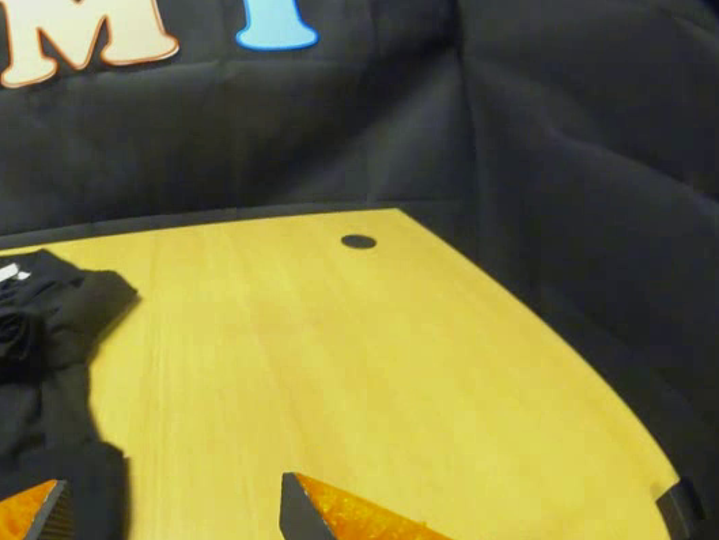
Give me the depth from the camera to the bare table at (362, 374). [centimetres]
roughly 38.6 centimetres

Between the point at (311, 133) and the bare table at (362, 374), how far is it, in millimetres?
roughly 695 millimetres

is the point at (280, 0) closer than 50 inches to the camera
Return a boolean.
true

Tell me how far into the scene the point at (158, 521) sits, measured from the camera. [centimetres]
roughly 21.2 centimetres

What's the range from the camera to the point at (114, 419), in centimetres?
roughly 29.0 centimetres

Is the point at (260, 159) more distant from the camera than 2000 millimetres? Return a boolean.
false

